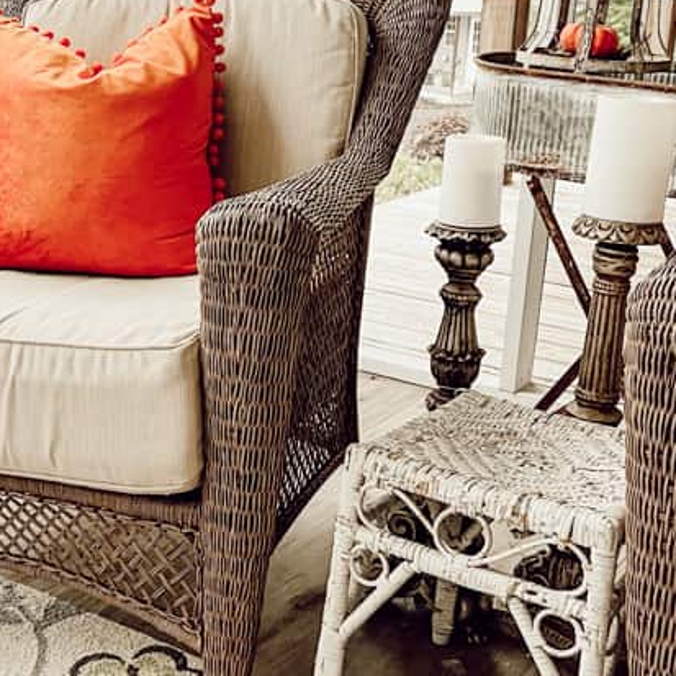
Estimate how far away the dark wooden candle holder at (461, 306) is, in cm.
189.0
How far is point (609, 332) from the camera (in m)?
1.763
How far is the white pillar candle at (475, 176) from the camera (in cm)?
181.1
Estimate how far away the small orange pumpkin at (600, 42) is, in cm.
228.1
